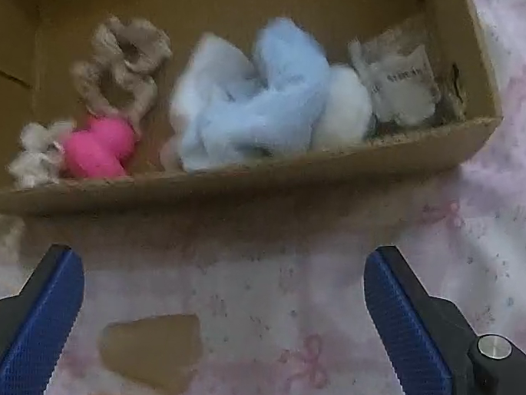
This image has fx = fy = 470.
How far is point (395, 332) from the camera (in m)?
0.091
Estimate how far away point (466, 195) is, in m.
0.205
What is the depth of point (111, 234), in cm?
25.5
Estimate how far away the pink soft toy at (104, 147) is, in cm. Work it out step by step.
Physical size: about 4.2 cm
Endpoints: (63, 147), (134, 147)
Size in pixels = 134 - 63 = 71 px
Depth = focal length * physical size / size in pixels = 470 * 4.2 / 71 = 27.8 cm
